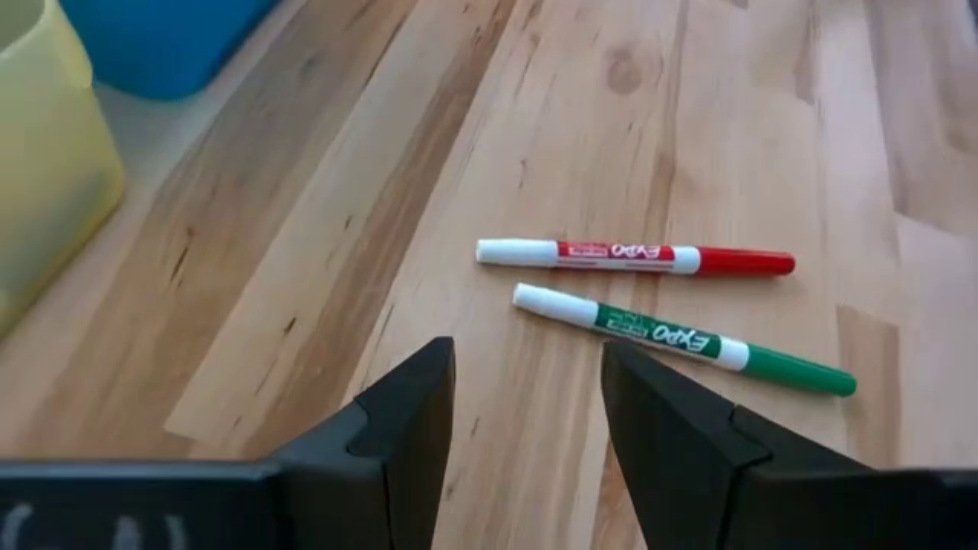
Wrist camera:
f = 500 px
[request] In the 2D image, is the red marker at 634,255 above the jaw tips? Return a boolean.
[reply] true
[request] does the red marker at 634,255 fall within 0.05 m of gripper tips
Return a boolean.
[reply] false
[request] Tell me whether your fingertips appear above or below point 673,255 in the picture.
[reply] below
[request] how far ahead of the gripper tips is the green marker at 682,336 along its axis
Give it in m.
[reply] 0.067
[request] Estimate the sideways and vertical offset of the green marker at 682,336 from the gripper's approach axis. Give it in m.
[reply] right by 0.059, then down by 0.026
